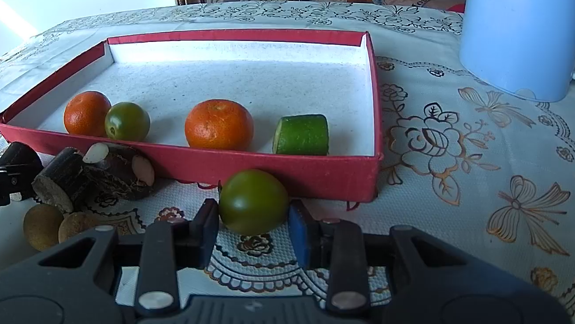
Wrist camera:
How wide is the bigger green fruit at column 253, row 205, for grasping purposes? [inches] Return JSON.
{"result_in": 1.2}
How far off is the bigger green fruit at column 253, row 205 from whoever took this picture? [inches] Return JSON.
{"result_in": 5.3}
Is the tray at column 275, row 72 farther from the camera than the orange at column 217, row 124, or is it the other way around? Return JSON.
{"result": "tray"}
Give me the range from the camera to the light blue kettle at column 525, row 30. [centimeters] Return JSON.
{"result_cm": 22.3}
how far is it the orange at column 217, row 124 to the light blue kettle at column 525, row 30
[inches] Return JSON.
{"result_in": 11.8}
